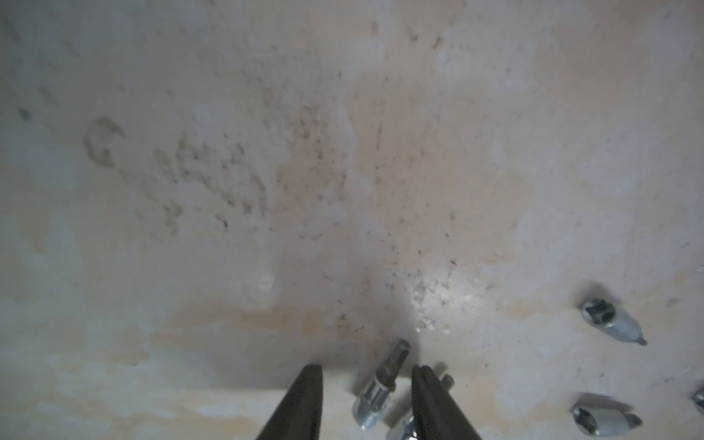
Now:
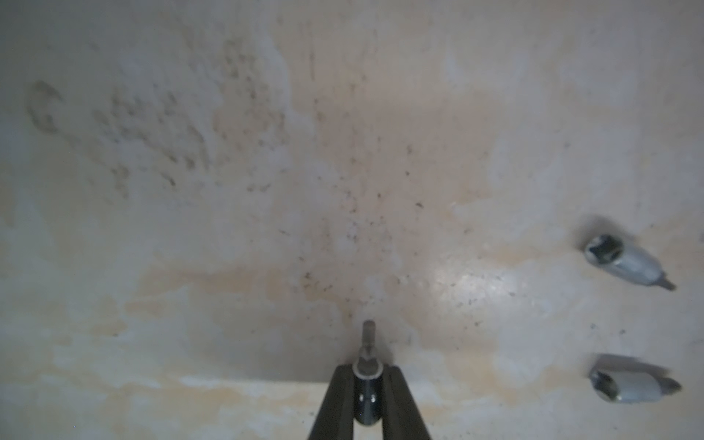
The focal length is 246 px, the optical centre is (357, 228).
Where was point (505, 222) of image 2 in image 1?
[521, 282]
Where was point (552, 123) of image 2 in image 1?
[569, 206]
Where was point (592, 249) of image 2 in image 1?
[587, 308]
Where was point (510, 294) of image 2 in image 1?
[518, 341]
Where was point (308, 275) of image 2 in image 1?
[343, 316]
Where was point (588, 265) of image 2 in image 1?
[583, 321]
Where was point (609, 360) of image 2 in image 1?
[589, 398]
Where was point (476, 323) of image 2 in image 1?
[486, 365]
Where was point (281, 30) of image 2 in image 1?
[356, 104]
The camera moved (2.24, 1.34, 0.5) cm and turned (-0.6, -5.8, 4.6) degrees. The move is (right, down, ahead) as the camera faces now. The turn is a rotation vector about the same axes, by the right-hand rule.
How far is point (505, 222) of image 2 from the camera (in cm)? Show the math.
In image 1: (521, 282)
Lens distortion: small
With the camera's turn undone = (521, 282) rotated by (0.6, 5.8, -4.6) degrees = (563, 268)
Shift in x = 563 - 505 = 58 px
Pixels from centre = 563 - 357 = 206 px
Depth = (focal length · move right - pixels from centre · move ahead) / shift = (246 · 2.24 - 206 · 0.5) / 58 = (551.04 - 103) / 58 = 448.04 / 58 = 7.7 cm
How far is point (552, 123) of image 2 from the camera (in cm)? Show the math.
In image 1: (569, 206)
Lens distortion: small
With the camera's turn undone = (569, 206) rotated by (0.6, 5.8, -4.6) degrees = (614, 181)
Shift in x = 614 - 552 = 62 px
Pixels from centre = 614 - 357 = 257 px
Depth = (focal length · move right - pixels from centre · move ahead) / shift = (246 · 2.24 - 257 · 0.5) / 62 = (551.04 - 128.5) / 62 = 422.54 / 62 = 6.8 cm
